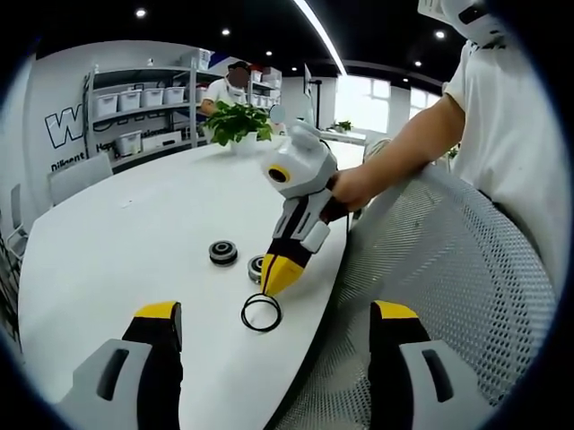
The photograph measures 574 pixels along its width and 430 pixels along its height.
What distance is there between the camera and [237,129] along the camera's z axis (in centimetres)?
84.9

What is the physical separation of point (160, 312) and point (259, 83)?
4.429 m

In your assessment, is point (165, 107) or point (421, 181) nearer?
point (421, 181)

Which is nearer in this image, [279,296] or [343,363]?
[343,363]

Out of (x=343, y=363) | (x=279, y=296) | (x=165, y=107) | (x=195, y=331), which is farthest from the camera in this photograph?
(x=165, y=107)

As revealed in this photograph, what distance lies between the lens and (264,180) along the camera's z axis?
594 millimetres

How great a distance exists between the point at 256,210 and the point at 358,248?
0.752ft

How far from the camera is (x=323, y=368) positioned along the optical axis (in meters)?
0.152

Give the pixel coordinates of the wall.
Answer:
(65, 128)

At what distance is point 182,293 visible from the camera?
0.210m

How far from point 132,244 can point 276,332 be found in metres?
0.312

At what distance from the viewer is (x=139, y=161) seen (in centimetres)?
197.7

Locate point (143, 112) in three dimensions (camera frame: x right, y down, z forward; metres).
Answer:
(-1.688, -1.291, 1.567)

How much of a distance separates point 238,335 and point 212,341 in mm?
30

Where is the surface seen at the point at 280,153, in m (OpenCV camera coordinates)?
(-0.003, -0.070, 0.195)

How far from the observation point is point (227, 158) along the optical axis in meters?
0.906

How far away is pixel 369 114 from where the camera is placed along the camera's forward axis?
4.556 meters

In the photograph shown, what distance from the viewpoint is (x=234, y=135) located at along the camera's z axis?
870 mm
